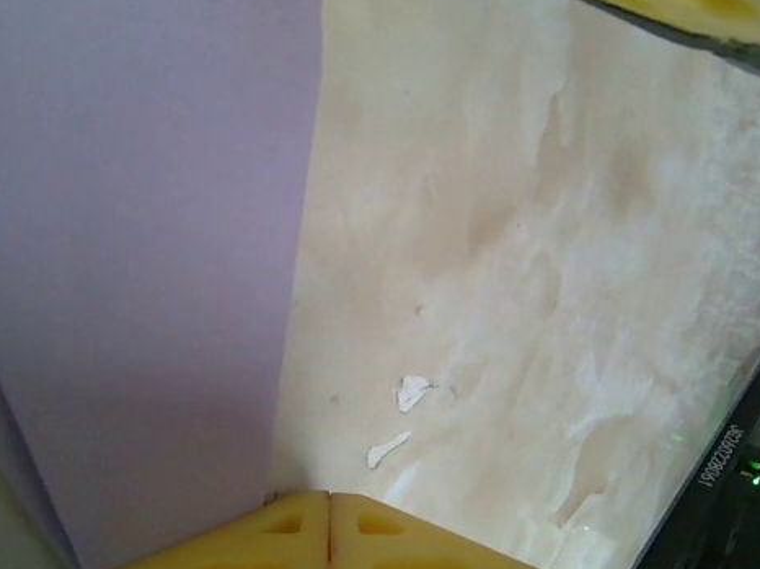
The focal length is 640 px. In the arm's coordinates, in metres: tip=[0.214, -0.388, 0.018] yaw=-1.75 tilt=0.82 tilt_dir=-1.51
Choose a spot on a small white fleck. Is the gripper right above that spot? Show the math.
Small white fleck: pixel (379, 450)
Spot straight below the gripper: (312, 516)
Gap right in the picture ~ 0.015 m
Gap up in the picture ~ 0.005 m
Picture right, in the arm's axes = (cos(yaw), sin(yaw)) = (cos(-1.75), sin(-1.75)) = (-0.178, -0.984)
Picture up, in the arm's axes = (-sin(yaw), cos(yaw)) = (0.984, -0.178)
Move = gap right * picture right + gap up * picture up = 0.015 * (-0.178, -0.984) + 0.005 * (0.984, -0.178) = (0.002, -0.016) m
Target = tip + move = (0.214, -0.388) + (0.002, -0.016) = (0.216, -0.404) m
Distance to move = sqrt(0.002**2 + (-0.016)**2) = 0.016 m
Lined up (within 0.02 m)? 0.016 < 0.02, so yes
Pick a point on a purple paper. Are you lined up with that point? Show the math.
Purple paper: pixel (90, 70)
Spot straight below the gripper: (312, 516)
Gap right in the picture ~ -0.028 m
Gap up in the picture ~ 0.062 m
Picture right, in the arm's axes = (cos(yaw), sin(yaw)) = (cos(-1.75), sin(-1.75)) = (-0.178, -0.984)
Picture up, in the arm's axes = (-sin(yaw), cos(yaw)) = (0.984, -0.178)
Move = gap right * picture right + gap up * picture up = -0.028 * (-0.178, -0.984) + 0.062 * (0.984, -0.178) = (0.066, 0.017) m
Target = tip + move = (0.214, -0.388) + (0.066, 0.017) = (0.280, -0.371) m
Distance to move = sqrt(0.066**2 + 0.017**2) = 0.068 m
Lined up (within 0.02 m)? 0.068 >= 0.02, so no
